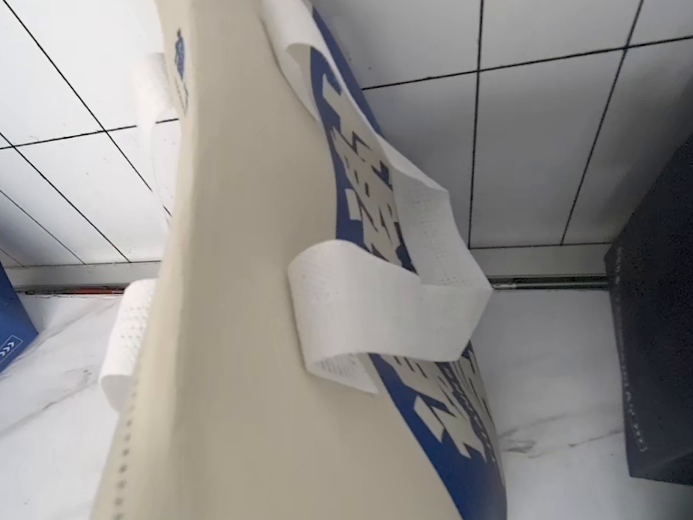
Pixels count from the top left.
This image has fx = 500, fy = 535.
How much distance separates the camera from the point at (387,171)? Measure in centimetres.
Roughly 19.5 cm from the viewpoint.
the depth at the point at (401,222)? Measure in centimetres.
Depth: 19.3 cm.
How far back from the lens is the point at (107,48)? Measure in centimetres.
That's 24.7 cm.
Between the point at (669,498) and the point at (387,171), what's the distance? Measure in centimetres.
About 22.3 cm.
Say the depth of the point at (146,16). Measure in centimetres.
Estimated at 23.3 cm.
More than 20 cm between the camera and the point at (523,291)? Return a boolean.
true
